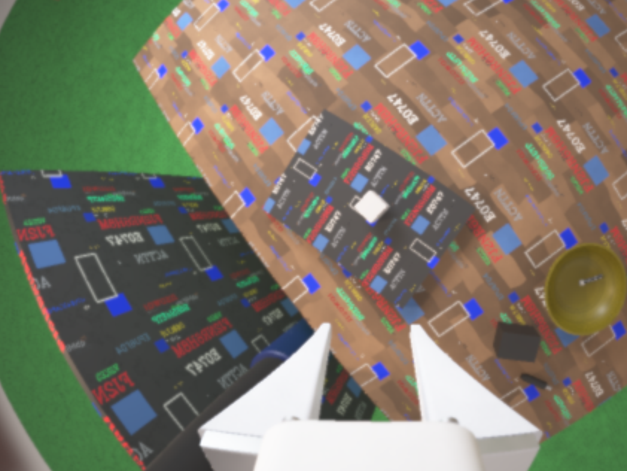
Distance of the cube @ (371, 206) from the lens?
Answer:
384 millimetres.
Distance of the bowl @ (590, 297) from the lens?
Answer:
327 millimetres.
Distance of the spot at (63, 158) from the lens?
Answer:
1658 millimetres.
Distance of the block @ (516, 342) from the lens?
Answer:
333 millimetres.
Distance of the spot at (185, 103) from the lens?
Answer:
518 millimetres.
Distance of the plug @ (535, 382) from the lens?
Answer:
351 millimetres.
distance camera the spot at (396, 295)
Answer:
407 millimetres.
